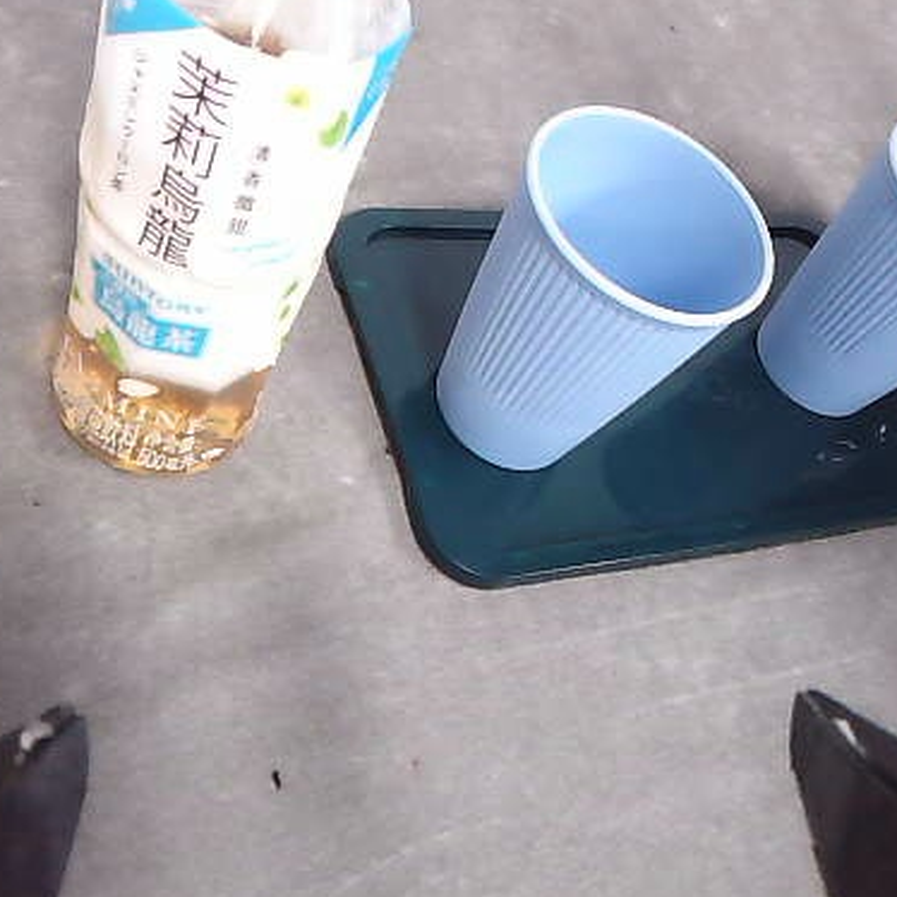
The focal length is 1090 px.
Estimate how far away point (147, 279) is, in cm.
26.6
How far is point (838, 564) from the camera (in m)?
0.436
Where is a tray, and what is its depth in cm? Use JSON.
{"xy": [665, 468], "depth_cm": 42.3}
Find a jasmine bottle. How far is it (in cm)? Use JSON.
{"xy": [224, 159], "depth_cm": 23.1}
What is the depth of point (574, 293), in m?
0.309
